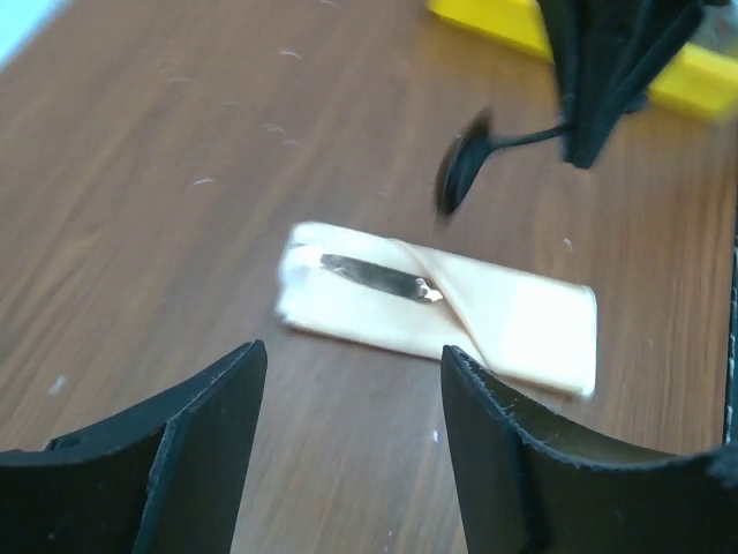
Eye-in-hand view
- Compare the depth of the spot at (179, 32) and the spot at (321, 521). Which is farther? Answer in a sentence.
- Of the spot at (179, 32) and the spot at (321, 521), the more distant from the viewpoint is the spot at (179, 32).
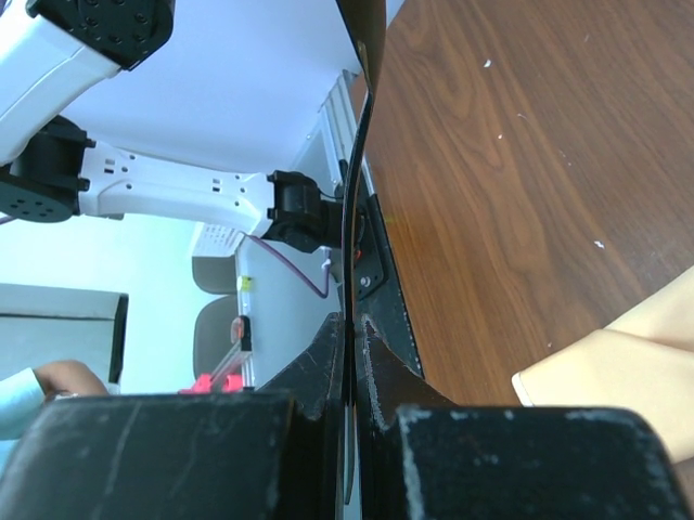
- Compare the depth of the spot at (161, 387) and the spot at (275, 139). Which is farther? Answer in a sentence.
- Of the spot at (161, 387) and the spot at (275, 139), the more distant from the viewpoint is the spot at (161, 387).
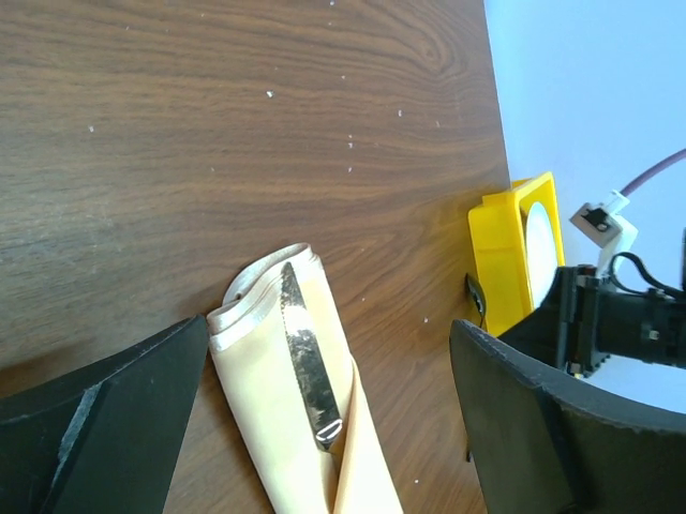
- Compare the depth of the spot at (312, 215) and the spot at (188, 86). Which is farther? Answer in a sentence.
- Of the spot at (312, 215) and the spot at (188, 86), the more distant from the viewpoint is the spot at (312, 215).
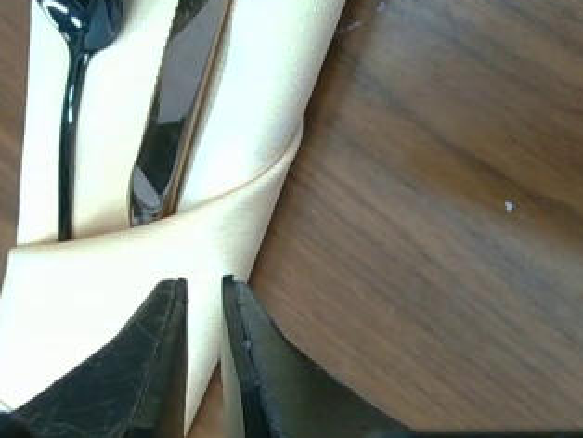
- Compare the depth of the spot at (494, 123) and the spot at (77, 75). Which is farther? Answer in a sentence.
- Of the spot at (494, 123) and the spot at (77, 75), the more distant from the viewpoint is the spot at (77, 75).
